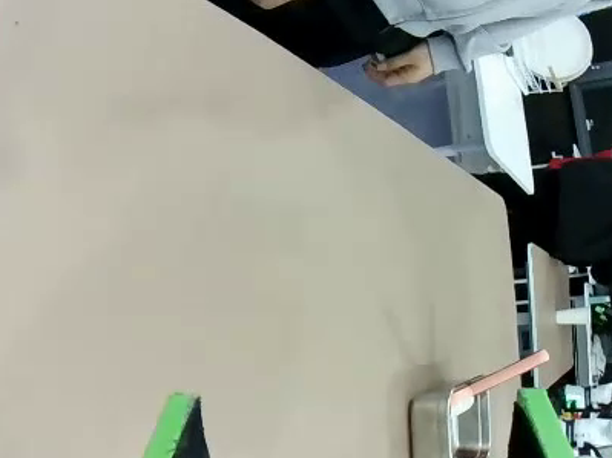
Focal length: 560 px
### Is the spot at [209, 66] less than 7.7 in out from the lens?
Nope.

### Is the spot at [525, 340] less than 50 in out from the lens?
Nope.

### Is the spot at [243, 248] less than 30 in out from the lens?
Yep.

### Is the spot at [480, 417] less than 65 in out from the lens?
Yep.

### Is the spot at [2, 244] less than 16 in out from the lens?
Yep.

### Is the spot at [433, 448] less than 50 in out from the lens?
Yep.

